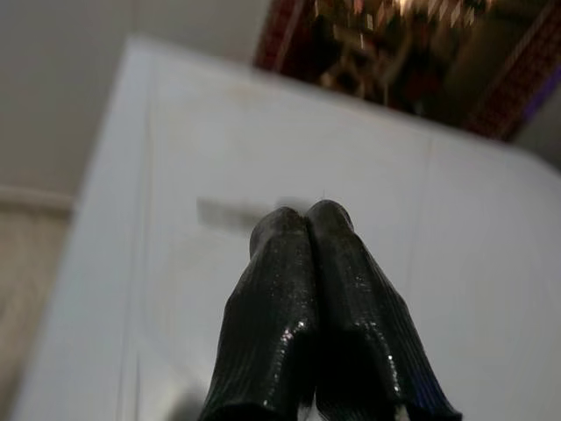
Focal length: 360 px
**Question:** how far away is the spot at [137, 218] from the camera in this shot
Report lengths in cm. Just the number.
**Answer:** 16.6

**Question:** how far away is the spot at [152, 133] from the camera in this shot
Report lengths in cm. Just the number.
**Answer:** 23.4

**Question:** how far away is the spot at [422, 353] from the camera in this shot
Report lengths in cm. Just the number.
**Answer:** 6.0

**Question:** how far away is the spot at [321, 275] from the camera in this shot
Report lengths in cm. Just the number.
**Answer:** 6.7

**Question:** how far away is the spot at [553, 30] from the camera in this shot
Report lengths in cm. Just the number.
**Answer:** 113.2

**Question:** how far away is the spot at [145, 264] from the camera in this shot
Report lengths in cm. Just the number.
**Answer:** 14.6

